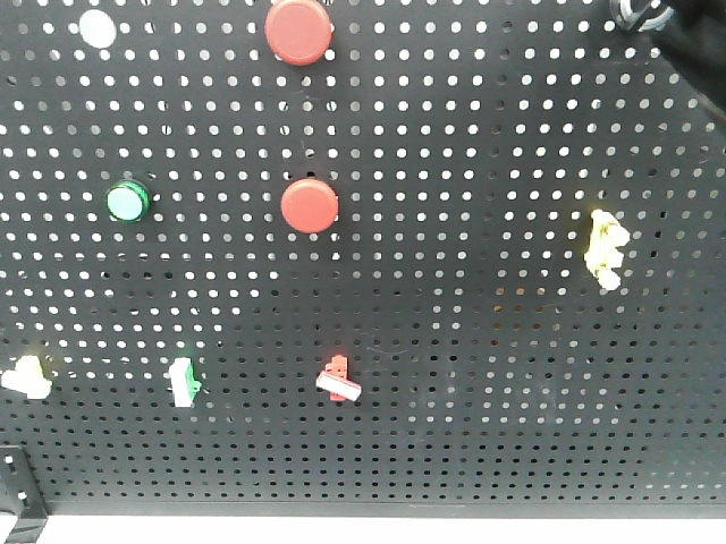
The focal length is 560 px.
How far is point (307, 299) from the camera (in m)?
0.435
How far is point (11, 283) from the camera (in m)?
0.430
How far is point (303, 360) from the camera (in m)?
0.459
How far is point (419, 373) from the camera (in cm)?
46.5
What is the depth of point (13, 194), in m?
0.396
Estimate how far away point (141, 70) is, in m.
0.361
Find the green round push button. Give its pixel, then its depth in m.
(127, 201), 0.386 m
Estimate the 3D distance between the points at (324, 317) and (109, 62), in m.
0.232
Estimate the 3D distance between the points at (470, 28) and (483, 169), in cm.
9.1
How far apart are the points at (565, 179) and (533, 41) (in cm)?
9.7
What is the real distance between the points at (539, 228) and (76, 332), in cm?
37.2
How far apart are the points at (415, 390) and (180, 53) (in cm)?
31.1
